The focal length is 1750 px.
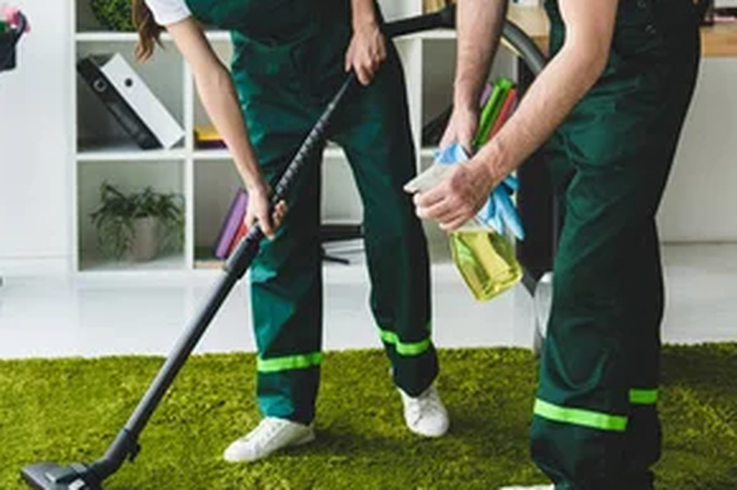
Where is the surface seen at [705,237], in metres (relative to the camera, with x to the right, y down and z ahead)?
(1.08, -0.03, 5.67)

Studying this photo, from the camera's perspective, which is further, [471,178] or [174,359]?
[174,359]

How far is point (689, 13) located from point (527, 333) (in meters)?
1.75

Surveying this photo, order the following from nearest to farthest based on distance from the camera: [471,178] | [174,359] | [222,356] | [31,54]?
[471,178], [174,359], [222,356], [31,54]

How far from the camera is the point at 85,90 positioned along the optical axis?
5.30 m

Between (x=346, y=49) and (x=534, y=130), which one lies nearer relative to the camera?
(x=534, y=130)

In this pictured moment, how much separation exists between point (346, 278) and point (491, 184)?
246 cm

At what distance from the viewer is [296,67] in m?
3.39

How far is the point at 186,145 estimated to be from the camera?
5131 millimetres

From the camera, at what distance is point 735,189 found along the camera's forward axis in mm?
5647

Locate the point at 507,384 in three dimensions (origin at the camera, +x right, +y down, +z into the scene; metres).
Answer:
(0.32, 0.32, 4.06)

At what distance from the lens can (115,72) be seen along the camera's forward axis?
5.08m

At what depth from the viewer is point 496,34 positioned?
3.23 m

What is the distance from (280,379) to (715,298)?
1.81 m

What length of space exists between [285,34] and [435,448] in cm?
91

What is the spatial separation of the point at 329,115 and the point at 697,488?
1.01 meters

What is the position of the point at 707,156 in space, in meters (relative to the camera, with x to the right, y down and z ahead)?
(1.08, -0.28, 5.60)

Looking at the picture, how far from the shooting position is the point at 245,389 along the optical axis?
3980 mm

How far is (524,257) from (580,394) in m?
1.83

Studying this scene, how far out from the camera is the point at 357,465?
11.5ft

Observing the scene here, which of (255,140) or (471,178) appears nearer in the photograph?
(471,178)

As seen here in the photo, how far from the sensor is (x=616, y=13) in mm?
2833

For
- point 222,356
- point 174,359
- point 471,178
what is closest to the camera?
point 471,178
